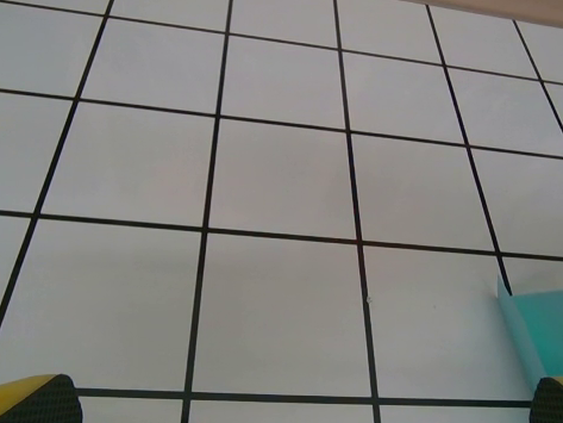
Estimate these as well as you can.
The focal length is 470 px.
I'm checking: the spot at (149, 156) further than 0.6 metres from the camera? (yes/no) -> no
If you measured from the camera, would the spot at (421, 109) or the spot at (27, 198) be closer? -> the spot at (27, 198)
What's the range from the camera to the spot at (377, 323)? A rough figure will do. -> 0.28 metres
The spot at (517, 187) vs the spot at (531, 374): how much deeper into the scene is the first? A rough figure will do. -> 0.09 metres
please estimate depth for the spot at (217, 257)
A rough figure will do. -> 0.28 metres
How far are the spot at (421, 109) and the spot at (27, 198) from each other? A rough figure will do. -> 0.30 metres
